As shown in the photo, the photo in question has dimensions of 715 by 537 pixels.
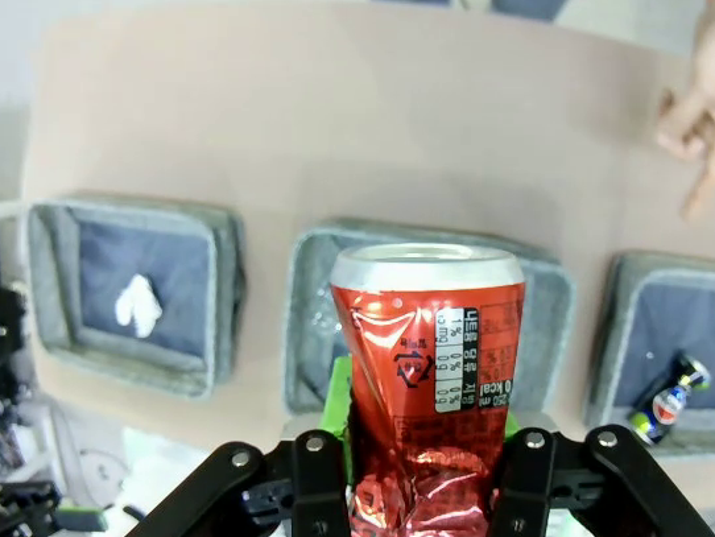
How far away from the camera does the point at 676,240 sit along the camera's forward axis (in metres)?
0.483

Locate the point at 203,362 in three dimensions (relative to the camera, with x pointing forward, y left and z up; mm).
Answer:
(597, 199, -121)

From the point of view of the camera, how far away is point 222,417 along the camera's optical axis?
62.3 centimetres

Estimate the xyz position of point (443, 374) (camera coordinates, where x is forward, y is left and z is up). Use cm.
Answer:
(10.3, -1.9, -2.3)

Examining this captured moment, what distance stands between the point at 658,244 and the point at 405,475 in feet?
1.691

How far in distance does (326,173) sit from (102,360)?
397mm

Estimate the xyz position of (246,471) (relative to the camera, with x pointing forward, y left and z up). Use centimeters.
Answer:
(9.9, 2.5, -4.5)

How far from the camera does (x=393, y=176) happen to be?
0.528 metres

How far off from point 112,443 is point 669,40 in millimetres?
2565

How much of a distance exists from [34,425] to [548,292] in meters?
2.373

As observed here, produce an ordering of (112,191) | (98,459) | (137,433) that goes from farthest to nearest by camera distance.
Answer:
(98,459), (137,433), (112,191)

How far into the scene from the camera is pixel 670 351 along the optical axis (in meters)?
0.501

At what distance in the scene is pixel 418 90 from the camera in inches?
19.92

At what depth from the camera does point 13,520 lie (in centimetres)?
26.4

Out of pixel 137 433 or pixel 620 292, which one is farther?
pixel 137 433

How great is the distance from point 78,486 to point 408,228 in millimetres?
2273

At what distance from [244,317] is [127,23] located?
0.432m

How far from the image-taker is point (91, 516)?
0.289 m

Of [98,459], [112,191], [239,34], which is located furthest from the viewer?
[98,459]

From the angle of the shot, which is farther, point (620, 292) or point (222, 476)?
point (620, 292)

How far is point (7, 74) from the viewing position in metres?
1.556

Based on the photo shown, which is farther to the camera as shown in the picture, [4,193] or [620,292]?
[4,193]

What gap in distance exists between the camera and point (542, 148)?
494mm
